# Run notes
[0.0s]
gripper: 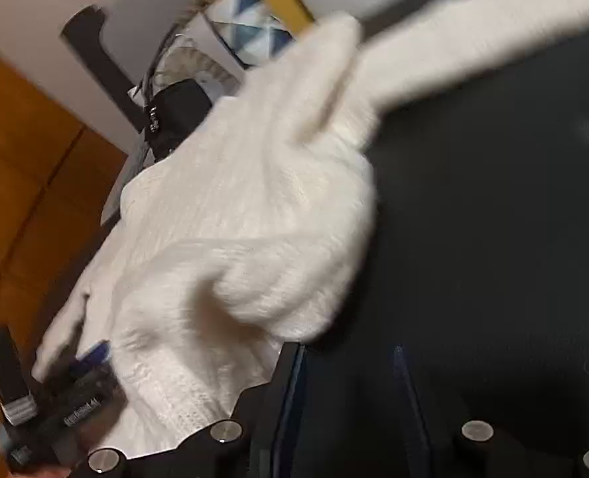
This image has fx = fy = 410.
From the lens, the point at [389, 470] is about 13.9 centimetres away.
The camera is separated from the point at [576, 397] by 10.4 centimetres.
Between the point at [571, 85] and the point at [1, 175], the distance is 155.3 centimetres.
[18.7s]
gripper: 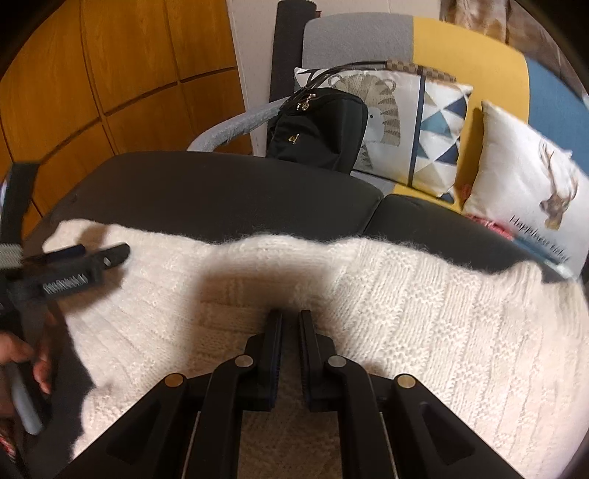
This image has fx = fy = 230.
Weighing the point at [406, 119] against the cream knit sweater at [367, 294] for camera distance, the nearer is the cream knit sweater at [367, 294].
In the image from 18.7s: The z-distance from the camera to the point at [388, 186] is 50.7 centimetres.
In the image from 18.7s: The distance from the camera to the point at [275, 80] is 66.7 centimetres.
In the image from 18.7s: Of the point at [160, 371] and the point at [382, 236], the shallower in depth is the point at [160, 371].
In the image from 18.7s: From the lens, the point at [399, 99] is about 37.8 centimetres away.
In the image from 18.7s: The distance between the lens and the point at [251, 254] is 13.0 centimetres.
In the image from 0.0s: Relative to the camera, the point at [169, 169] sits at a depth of 51.9 centimetres.
